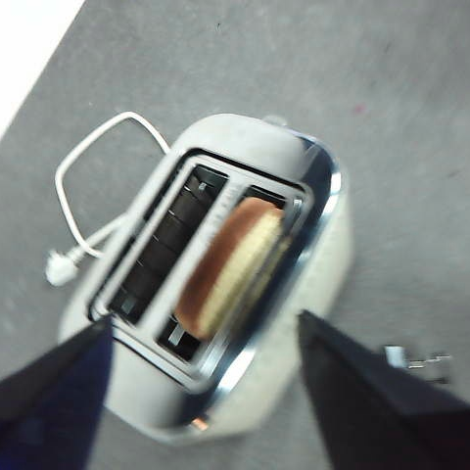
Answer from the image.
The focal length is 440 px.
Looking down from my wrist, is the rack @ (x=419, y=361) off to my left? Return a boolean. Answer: false
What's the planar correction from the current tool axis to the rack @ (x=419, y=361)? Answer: right 0.203 m, down 0.190 m
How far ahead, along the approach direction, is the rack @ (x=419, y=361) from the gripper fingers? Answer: about 0.241 m
